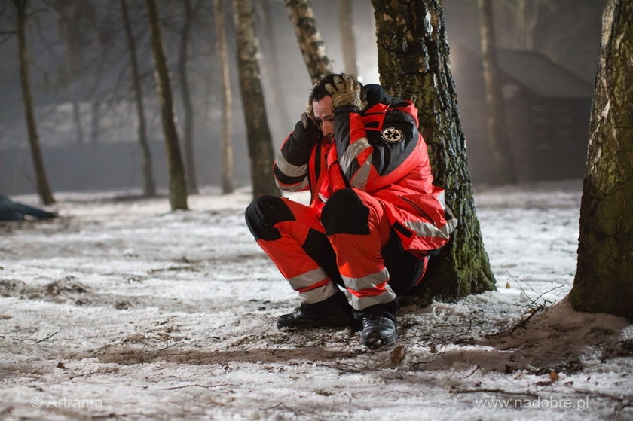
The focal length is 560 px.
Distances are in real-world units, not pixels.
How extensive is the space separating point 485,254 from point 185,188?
8834 millimetres

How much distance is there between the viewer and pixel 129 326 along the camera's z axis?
11.1 ft

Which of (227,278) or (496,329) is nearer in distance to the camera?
(496,329)

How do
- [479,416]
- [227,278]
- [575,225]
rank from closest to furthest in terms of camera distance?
[479,416], [227,278], [575,225]

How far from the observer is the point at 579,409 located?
6.00 feet

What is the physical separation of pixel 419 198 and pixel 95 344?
6.21ft

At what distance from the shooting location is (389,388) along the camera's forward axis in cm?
216

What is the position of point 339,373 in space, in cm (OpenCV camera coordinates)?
(10, 69, 237)

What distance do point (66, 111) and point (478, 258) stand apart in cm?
3802

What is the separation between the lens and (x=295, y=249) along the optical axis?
9.71ft

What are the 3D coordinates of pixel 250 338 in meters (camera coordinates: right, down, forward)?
(-0.36, 0.69, 3.03)

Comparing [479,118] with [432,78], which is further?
[479,118]

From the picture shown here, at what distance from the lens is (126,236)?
25.3 feet

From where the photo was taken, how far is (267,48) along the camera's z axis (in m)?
24.7

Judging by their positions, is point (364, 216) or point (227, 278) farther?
point (227, 278)

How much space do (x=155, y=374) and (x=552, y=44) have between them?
38.3 metres

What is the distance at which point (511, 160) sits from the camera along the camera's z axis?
17031 millimetres

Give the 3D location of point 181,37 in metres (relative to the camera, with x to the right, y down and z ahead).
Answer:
(-4.33, -5.58, 18.06)

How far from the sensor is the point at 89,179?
34.9m

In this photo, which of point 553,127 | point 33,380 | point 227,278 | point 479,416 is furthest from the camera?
point 553,127

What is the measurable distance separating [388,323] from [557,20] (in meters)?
37.8

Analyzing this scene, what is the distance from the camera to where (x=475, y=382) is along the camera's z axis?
7.05 feet

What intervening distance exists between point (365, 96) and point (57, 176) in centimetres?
3559
